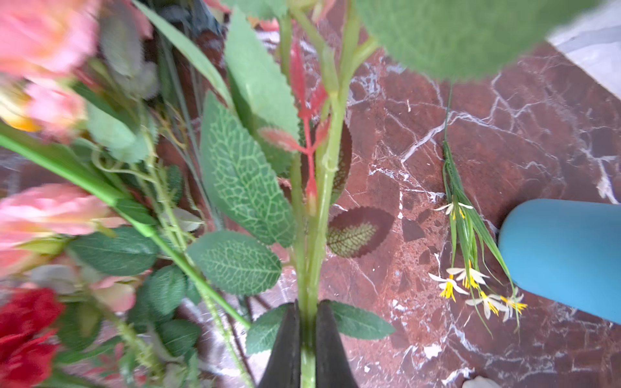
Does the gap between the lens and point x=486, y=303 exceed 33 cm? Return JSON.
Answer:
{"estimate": false}
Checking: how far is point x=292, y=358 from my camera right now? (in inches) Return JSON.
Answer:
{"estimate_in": 2.6}
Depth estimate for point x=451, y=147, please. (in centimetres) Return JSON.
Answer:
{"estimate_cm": 24.7}
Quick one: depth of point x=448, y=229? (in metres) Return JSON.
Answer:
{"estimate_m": 0.248}
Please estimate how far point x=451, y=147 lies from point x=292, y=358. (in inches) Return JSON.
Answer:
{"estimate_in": 10.4}
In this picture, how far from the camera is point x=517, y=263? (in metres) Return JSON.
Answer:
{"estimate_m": 0.230}
